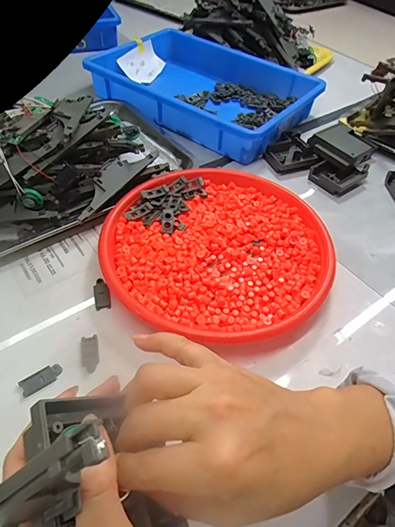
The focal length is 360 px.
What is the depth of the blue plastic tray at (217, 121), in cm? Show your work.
Edges: (95, 55), (295, 126)
Real size ~ 38.5 cm
Apparent size = sqrt((295 - 95)**2 + (126 - 55)**2) = 212 px
Distance from the camera = focal length * real size / apparent size = 360 * 38.5 / 212 = 65.4 cm
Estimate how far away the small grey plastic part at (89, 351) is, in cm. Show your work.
Edges: (88, 337), (90, 373)
Real size ~ 3.4 cm
Apparent size = sqrt((90 - 88)**2 + (373 - 337)**2) = 36 px
Distance from the camera = focal length * real size / apparent size = 360 * 3.4 / 36 = 34.0 cm
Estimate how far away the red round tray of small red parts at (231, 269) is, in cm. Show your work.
Edges: (98, 257), (335, 257)
Real size ~ 27.3 cm
Apparent size = 335 - 98 = 237 px
Distance from the camera = focal length * real size / apparent size = 360 * 27.3 / 237 = 41.5 cm
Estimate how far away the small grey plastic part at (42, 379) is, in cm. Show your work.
Edges: (21, 390), (62, 367)
Real size ~ 4.1 cm
Apparent size = sqrt((62 - 21)**2 + (390 - 367)**2) = 47 px
Distance from the camera = focal length * real size / apparent size = 360 * 4.1 / 47 = 31.4 cm
